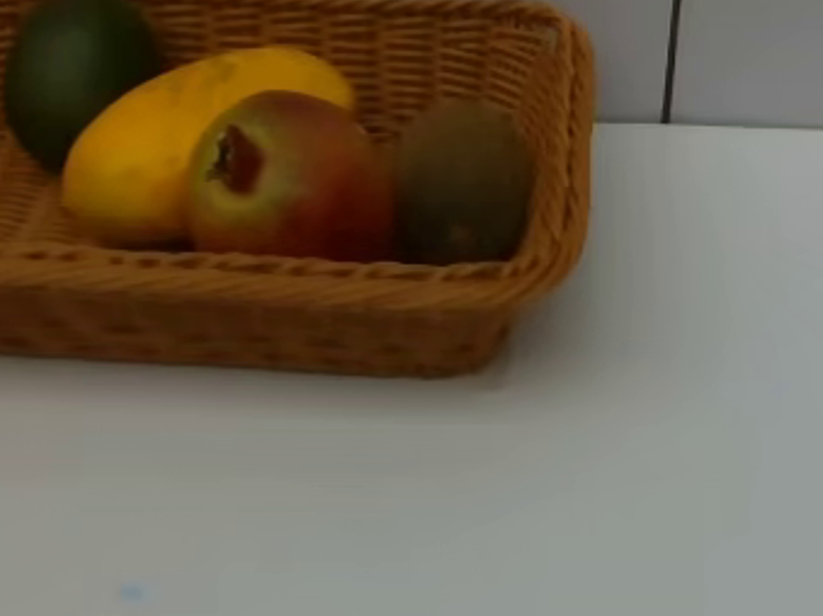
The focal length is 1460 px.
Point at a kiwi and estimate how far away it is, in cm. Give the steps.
Position in the image: (464, 158)
Opposite edges: (396, 181), (532, 181)
Span in the image = 532 - 396 = 136 px
Real span ≈ 5.3 cm
Depth = focal length · real span / span in the image = 1460 · 5.3 / 136 = 56.9 cm
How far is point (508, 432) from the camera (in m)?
0.54
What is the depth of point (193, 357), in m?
0.55
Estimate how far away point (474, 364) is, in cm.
55.3
